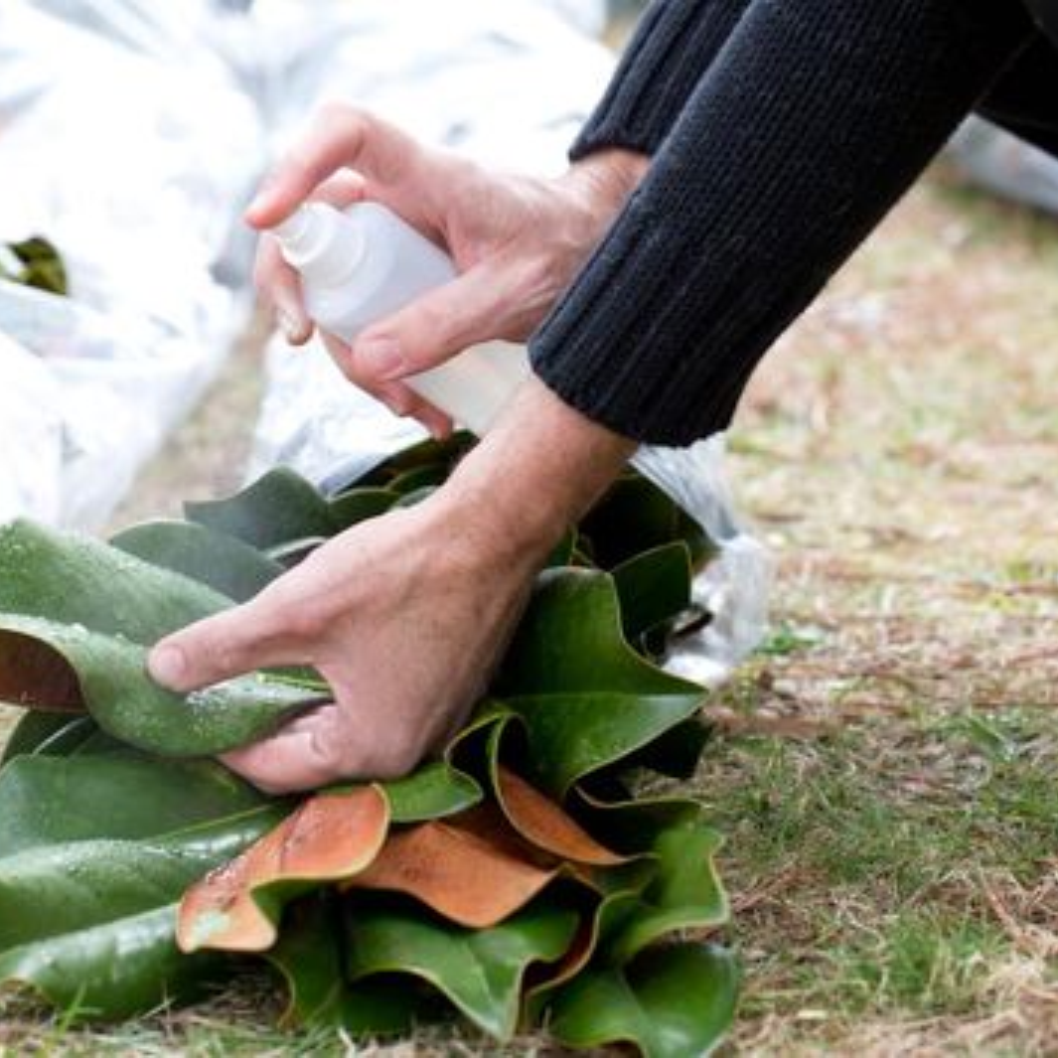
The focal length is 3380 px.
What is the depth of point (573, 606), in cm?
131.6
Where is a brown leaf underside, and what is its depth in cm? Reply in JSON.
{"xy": [281, 859], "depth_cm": 120.6}
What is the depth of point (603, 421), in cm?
124.2
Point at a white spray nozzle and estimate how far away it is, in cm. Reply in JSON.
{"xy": [320, 242], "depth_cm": 137.7}
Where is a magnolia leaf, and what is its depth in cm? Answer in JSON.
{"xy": [93, 642], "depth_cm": 125.3}
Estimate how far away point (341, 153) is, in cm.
138.3
